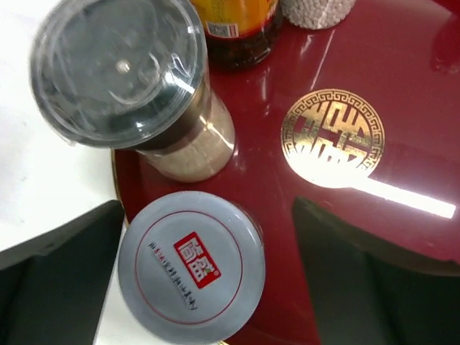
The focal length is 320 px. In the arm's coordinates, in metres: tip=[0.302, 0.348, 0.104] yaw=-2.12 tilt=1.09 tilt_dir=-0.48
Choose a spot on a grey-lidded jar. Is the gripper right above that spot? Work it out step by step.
Grey-lidded jar: at (190, 267)
Where the gripper would land: (207, 205)
Error right in the image ≈ -0.001 m
Error up in the image ≈ -0.025 m
Image right, in the arm's axes = (cos(yaw), sin(yaw)) = (cos(-2.12), sin(-2.12)) = (-0.522, -0.853)
Image up, in the arm's axes = (-sin(yaw), cos(yaw)) = (0.853, -0.522)
Move = error right × image right + error up × image up = -0.001 × (-0.522, -0.853) + (-0.025) × (0.853, -0.522) = (-0.021, 0.014) m
Goal = tip + move = (0.302, 0.348) + (-0.021, 0.014) = (0.281, 0.362) m
Length of the move = √((-0.021)² + 0.014²) = 0.025 m
Lined up (within 0.02 m)? 0.025 ≥ 0.02, so no
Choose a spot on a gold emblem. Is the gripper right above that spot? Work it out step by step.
Gold emblem: at (332, 137)
Where the gripper would land: (207, 205)
Error right in the image ≈ 0.076 m
Error up in the image ≈ 0.051 m
Image right, in the arm's axes = (cos(yaw), sin(yaw)) = (cos(-2.12), sin(-2.12)) = (-0.522, -0.853)
Image up, in the arm's axes = (-sin(yaw), cos(yaw)) = (0.853, -0.522)
Move = error right × image right + error up × image up = 0.076 × (-0.522, -0.853) + 0.051 × (0.853, -0.522) = (0.004, -0.091) m
Goal = tip + move = (0.302, 0.348) + (0.004, -0.091) = (0.306, 0.257) m
Length of the move = √(0.004² + (-0.091)²) = 0.091 m
Lined up (within 0.02 m)? 0.091 ≥ 0.02, so no
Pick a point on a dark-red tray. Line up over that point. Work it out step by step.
Dark-red tray: at (411, 88)
Where the gripper would land: (207, 205)
Error right in the image ≈ 0.134 m
Error up in the image ≈ 0.084 m
Image right, in the arm's axes = (cos(yaw), sin(yaw)) = (cos(-2.12), sin(-2.12)) = (-0.522, -0.853)
Image up, in the arm's axes = (-sin(yaw), cos(yaw)) = (0.853, -0.522)
Move = error right × image right + error up × image up = 0.134 × (-0.522, -0.853) + 0.084 × (0.853, -0.522) = (0.002, -0.158) m
Goal = tip + move = (0.302, 0.348) + (0.002, -0.158) = (0.304, 0.190) m
Length of the move = √(0.002² + (-0.158)²) = 0.158 m
Lined up before moving (within 0.02 m)? 0.158 ≥ 0.02, so no
